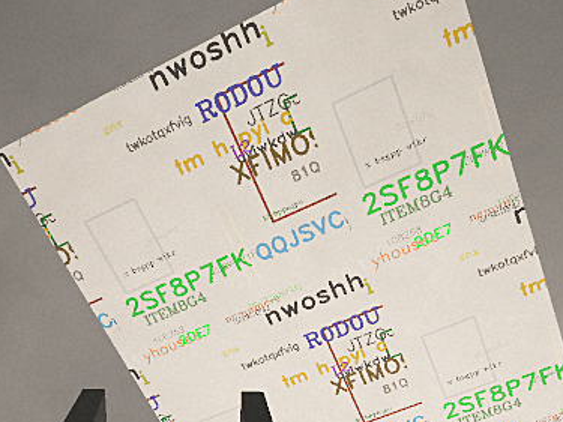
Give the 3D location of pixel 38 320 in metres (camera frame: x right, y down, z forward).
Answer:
(-0.125, 0.056, 0.254)

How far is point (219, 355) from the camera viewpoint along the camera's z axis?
26.9 cm

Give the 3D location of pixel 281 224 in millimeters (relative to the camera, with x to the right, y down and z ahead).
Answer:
(-1, 7, 254)

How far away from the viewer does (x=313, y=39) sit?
235mm

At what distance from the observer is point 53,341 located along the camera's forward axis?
10.15 inches

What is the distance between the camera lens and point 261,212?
0.826 feet

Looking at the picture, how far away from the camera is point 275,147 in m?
0.245

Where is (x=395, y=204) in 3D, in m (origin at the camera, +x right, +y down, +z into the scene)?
(0.052, -0.002, 0.257)

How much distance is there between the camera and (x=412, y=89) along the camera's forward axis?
0.245 m

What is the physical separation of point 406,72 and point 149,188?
12.4cm

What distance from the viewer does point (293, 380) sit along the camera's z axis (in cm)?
27.7

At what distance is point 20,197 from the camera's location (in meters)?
0.238

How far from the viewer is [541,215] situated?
266mm
